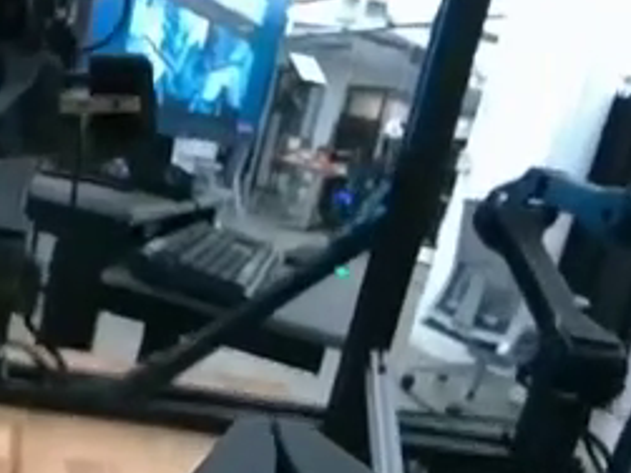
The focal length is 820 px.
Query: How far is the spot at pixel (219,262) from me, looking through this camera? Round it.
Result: about 109 cm
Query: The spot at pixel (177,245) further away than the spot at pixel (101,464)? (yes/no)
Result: yes
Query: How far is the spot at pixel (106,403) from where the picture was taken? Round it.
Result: about 73 cm
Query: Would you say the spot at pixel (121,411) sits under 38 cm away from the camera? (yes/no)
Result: no
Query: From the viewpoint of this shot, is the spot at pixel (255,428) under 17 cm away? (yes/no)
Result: yes
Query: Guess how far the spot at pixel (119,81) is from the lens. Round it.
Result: about 51 cm
